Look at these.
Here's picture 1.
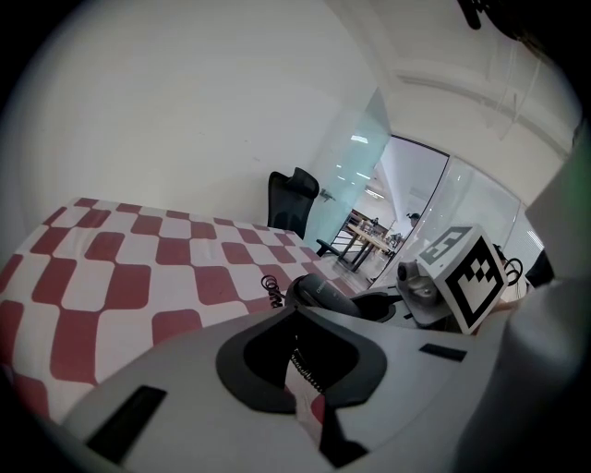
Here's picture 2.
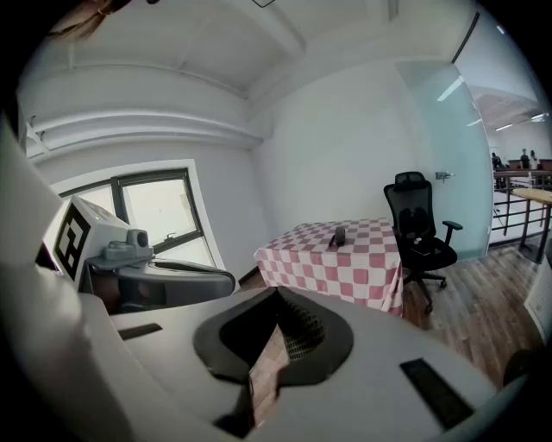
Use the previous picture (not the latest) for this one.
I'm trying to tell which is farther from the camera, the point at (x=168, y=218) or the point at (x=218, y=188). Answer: the point at (x=218, y=188)
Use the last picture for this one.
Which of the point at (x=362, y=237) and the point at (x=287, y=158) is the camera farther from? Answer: the point at (x=287, y=158)
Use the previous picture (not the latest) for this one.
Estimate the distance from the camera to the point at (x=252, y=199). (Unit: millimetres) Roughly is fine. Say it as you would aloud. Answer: one thousand twenty-seven millimetres
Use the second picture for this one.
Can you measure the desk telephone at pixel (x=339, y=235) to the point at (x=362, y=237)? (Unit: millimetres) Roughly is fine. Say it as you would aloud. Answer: one hundred forty-one millimetres
